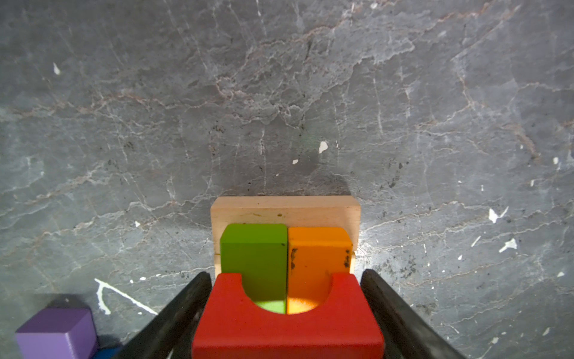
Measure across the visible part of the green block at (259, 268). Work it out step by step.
Real span ~ 2.9 cm
Edges: (221, 268), (287, 268)
Span in pixels = 287 - 221 = 66 px
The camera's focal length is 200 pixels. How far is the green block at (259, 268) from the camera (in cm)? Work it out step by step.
Depth = focal length * real span / span in pixels = 200 * 2.9 / 66 = 8.8 cm
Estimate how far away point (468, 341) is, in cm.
14.3
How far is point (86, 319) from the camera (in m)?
0.124
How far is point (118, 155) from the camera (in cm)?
10.5
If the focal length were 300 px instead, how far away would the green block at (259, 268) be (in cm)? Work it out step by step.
Depth = focal length * real span / span in pixels = 300 * 2.9 / 66 = 13.2 cm
